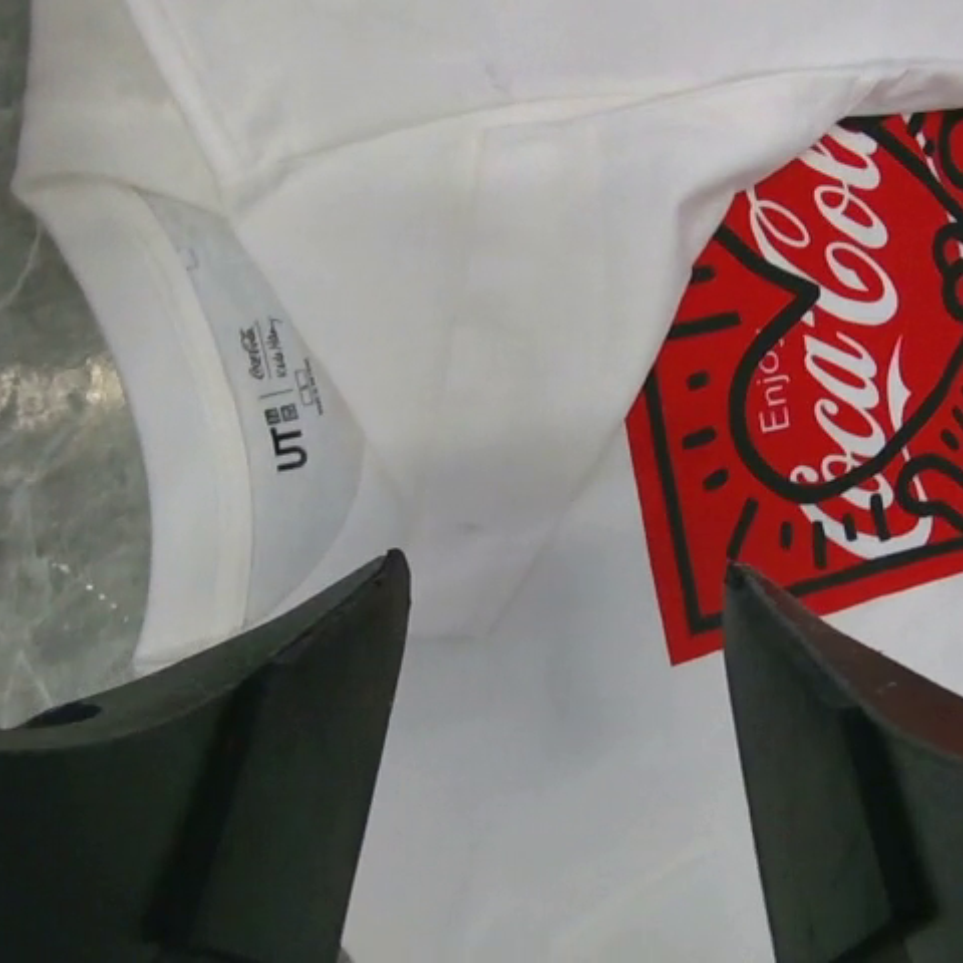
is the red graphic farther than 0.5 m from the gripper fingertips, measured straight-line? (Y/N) N.
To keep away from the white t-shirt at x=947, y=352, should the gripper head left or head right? Left.
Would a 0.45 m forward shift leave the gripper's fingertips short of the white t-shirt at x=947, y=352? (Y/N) N.
